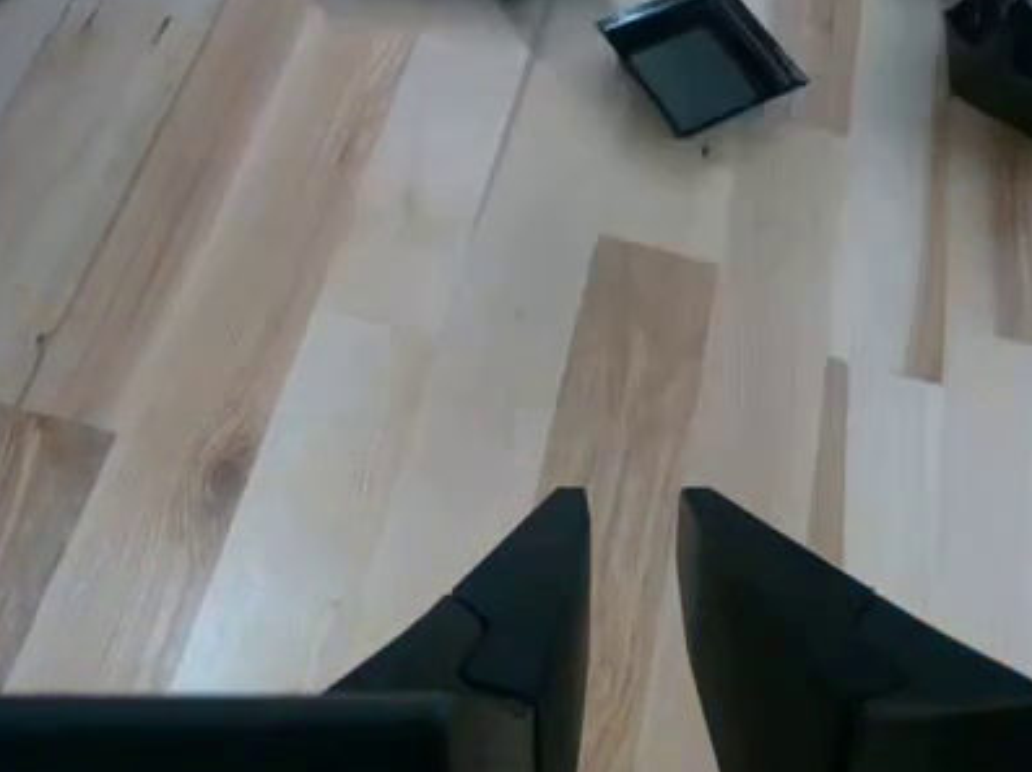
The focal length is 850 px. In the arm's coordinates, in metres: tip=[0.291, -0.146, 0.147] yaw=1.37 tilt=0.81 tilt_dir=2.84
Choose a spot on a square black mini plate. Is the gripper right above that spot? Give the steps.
Square black mini plate: pixel (697, 50)
Going straight down, the gripper lands at: (541, 679)
Error right in the picture ≈ 0.060 m
Error up in the picture ≈ 0.242 m
Picture right, in the arm's axes = (cos(yaw), sin(yaw)) = (cos(1.37), sin(1.37)) = (0.199, 0.980)
Picture up, in the arm's axes = (-sin(yaw), cos(yaw)) = (-0.980, 0.199)
Move = error right × picture right + error up × picture up = 0.060 × (0.199, 0.980) + 0.242 × (-0.980, 0.199) = (-0.225, 0.107) m
Goal = tip + move = (0.291, -0.146) + (-0.225, 0.107) = (0.066, -0.039) m
Length of the move = √((-0.225)² + 0.107²) = 0.249 m
Lined up (within 0.02 m)? 0.249 ≥ 0.02, so no
